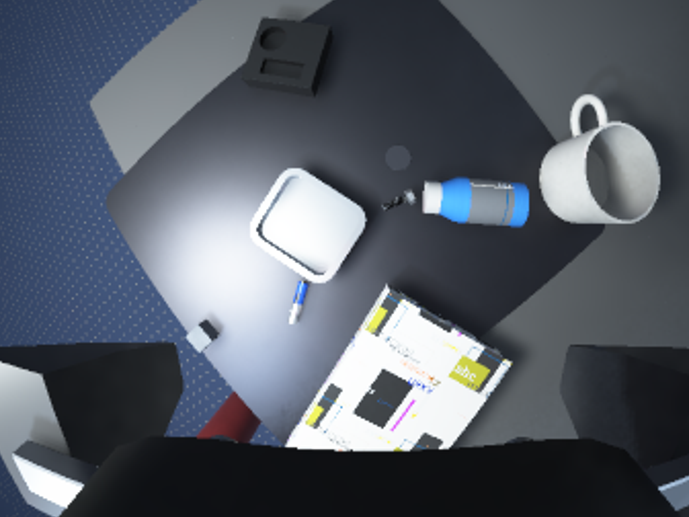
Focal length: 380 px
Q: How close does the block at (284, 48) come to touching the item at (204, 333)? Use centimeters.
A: 25.4
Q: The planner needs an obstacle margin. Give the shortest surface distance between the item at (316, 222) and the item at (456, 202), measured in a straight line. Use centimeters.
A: 5.5
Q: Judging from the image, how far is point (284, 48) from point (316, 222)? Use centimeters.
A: 18.0
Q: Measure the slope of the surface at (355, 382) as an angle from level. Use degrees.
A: 0
